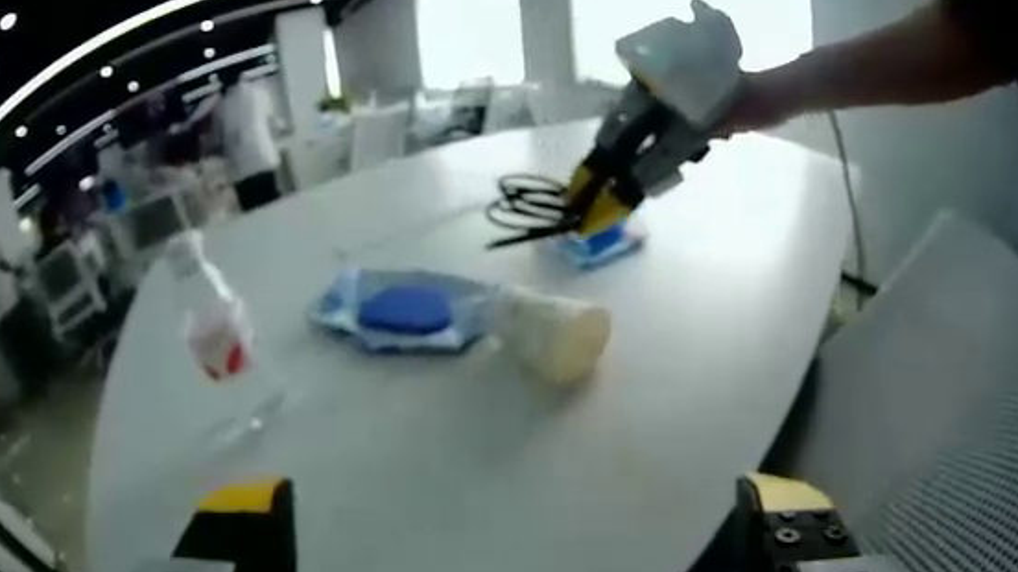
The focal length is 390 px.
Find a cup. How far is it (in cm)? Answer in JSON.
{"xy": [554, 333], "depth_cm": 28.0}
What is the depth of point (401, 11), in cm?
355.9
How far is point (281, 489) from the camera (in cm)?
8.6
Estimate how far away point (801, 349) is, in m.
0.311
